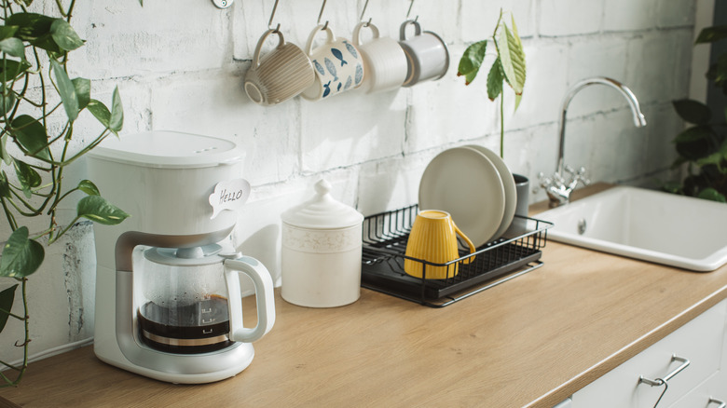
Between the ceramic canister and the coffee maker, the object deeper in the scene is the ceramic canister.
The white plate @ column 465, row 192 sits 6.3 feet from the camera.
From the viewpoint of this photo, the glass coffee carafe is 4.8 feet away.
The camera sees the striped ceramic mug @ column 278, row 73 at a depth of 5.4 feet.
